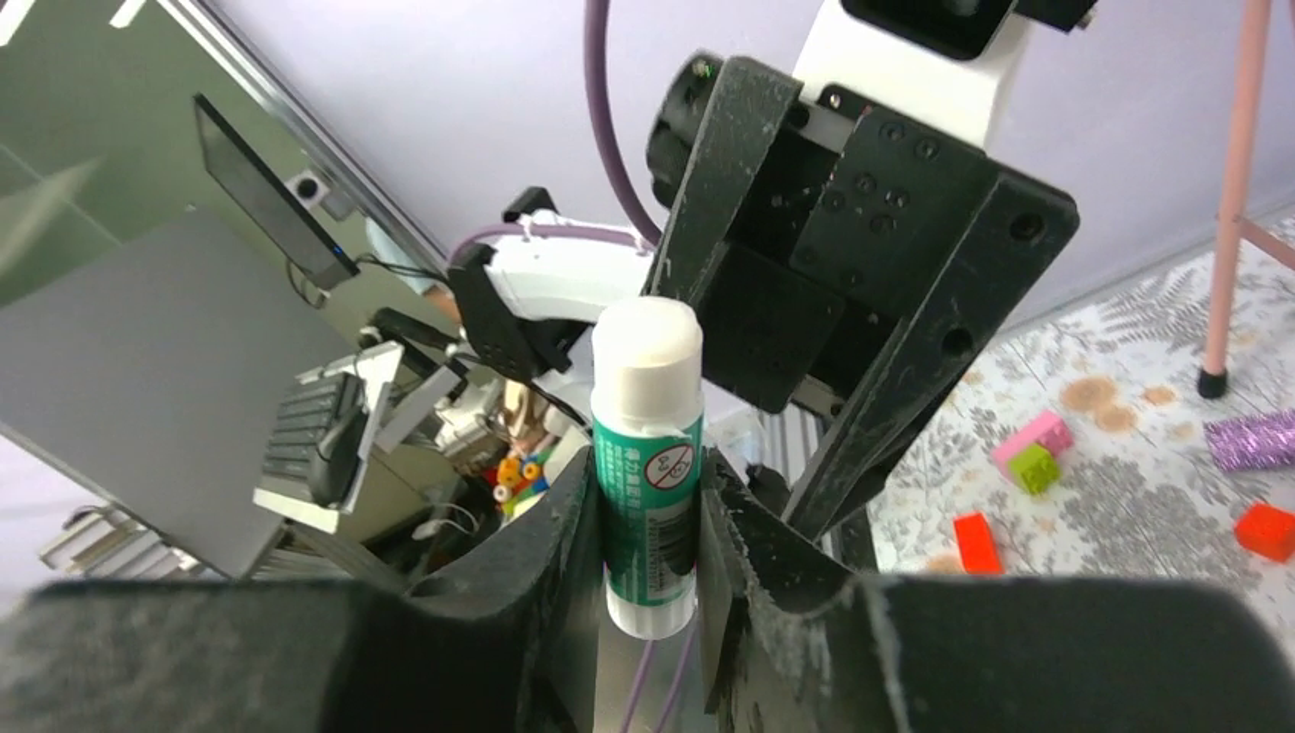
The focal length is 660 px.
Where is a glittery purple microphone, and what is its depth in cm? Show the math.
Location: (1253, 442)
Edge pixels: (1248, 417), (1256, 467)
Size in pixels = sqrt((1256 - 1248)^2 + (467 - 417)^2) = 51 px
Physical size: about 3.5 cm
Depth = focal length * physical size / size in pixels = 660 * 3.5 / 51 = 45.3 cm
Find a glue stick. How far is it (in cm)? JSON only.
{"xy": [645, 400], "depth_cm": 10.6}
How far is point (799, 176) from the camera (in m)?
0.194
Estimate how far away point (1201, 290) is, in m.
0.612
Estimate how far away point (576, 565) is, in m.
0.080
